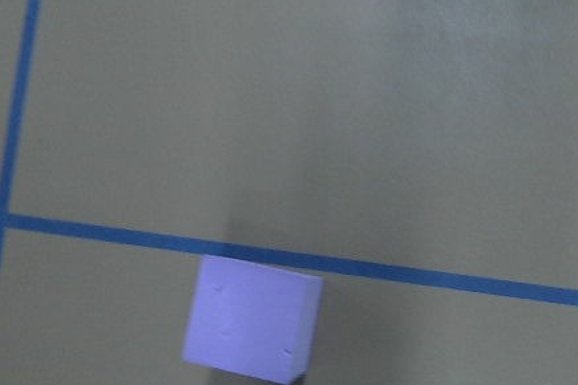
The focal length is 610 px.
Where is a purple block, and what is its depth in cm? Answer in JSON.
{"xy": [251, 319], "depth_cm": 34.3}
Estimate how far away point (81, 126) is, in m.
0.423
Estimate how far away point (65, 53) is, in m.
0.427
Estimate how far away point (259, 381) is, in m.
0.400
